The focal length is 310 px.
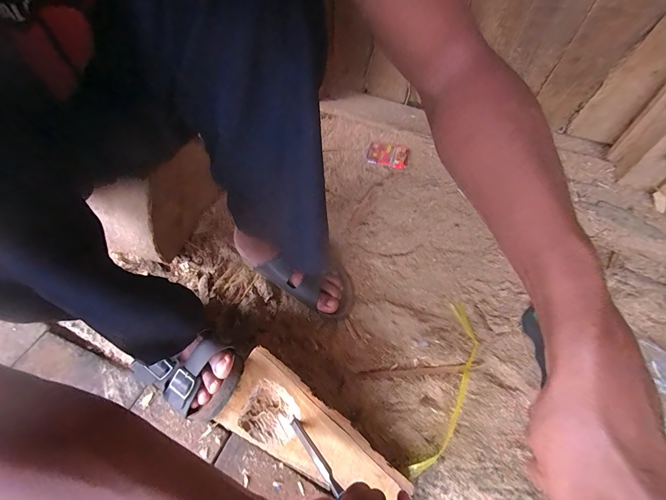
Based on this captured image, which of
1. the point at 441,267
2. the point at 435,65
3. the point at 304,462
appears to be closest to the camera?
the point at 435,65

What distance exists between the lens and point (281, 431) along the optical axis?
0.405m

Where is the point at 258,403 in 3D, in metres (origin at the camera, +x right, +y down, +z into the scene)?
(-0.103, 0.211, 0.423)

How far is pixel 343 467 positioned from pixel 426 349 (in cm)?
20.6

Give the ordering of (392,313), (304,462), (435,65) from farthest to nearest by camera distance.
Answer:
(392,313) > (304,462) > (435,65)

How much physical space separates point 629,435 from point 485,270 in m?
0.479

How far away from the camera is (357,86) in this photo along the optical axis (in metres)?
0.836

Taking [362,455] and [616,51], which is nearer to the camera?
[362,455]

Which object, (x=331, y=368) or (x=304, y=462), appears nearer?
(x=304, y=462)

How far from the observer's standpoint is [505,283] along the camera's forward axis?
583 millimetres

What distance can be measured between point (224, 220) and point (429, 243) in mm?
438

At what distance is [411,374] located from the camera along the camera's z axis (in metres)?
0.479

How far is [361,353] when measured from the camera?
502 millimetres

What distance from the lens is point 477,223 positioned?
66.0 centimetres

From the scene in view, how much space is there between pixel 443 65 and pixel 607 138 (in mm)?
761

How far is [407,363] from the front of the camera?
1.605 ft

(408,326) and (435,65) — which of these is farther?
(408,326)

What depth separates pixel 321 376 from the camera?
1.566 feet

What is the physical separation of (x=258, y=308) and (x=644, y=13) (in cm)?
87.7

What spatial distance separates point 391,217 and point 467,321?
0.259m

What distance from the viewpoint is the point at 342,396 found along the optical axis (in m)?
0.457

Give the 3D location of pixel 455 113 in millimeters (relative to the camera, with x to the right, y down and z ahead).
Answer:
(95, -106, 239)

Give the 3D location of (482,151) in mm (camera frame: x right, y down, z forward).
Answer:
(112, -73, 230)
